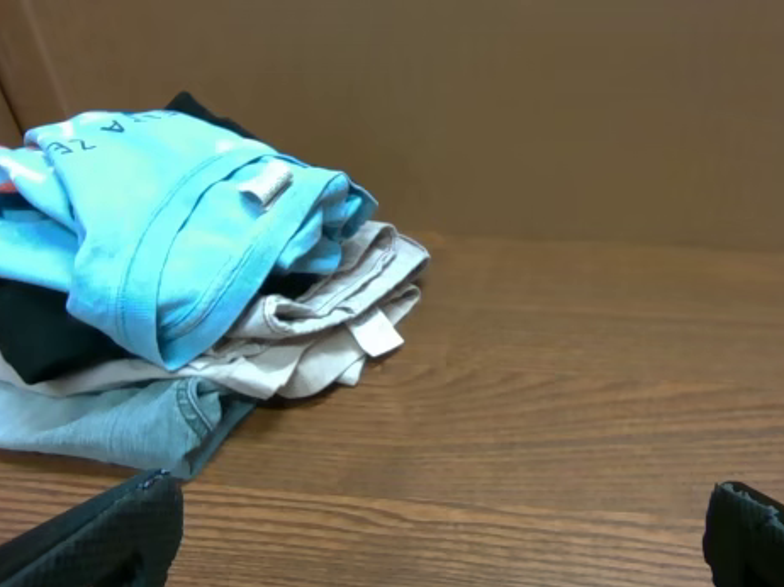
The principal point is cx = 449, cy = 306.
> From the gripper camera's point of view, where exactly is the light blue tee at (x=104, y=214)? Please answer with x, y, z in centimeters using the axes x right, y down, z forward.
(-18.4, -4.9, 29.3)
